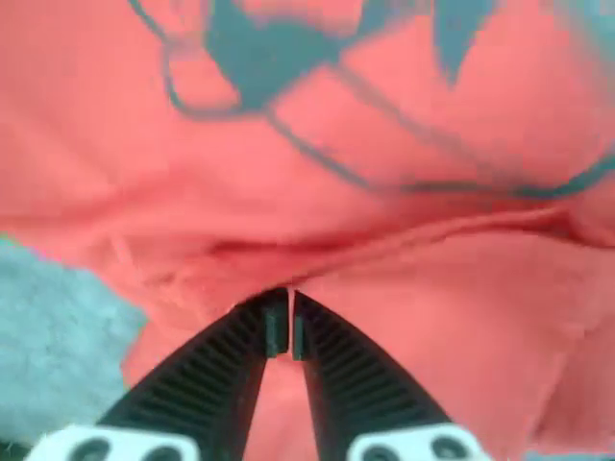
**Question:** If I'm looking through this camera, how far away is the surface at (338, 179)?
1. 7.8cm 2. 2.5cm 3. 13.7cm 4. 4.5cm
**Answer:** 3. 13.7cm

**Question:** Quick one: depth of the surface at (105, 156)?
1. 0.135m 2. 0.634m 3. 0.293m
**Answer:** 1. 0.135m

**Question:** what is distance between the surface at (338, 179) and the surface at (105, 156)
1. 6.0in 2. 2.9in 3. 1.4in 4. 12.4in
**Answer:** 2. 2.9in

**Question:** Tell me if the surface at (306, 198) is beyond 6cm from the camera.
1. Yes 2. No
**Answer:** 1. Yes

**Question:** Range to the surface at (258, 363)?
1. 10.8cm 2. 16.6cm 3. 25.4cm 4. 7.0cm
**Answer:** 1. 10.8cm

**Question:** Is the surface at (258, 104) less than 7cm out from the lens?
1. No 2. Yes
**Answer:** 1. No

